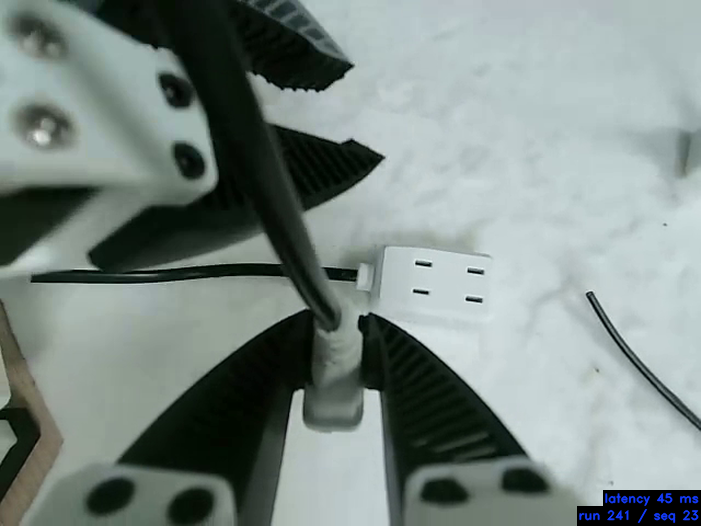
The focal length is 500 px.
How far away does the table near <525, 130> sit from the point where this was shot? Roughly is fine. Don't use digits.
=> Twenty-five centimetres
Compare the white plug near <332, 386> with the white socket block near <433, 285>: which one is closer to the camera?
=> The white plug
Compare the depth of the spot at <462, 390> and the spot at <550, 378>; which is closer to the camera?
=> The spot at <462, 390>
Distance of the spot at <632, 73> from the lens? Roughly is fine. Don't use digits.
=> Twenty-seven centimetres
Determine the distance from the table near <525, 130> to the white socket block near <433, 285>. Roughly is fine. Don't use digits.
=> Ten centimetres
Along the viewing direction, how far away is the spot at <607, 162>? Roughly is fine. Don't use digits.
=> Twenty-five centimetres
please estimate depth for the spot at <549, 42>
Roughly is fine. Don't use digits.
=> Twenty-seven centimetres
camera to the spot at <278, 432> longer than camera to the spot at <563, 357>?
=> Nope
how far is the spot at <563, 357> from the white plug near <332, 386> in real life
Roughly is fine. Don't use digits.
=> Thirteen centimetres
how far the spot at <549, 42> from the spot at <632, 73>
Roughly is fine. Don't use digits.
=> Five centimetres
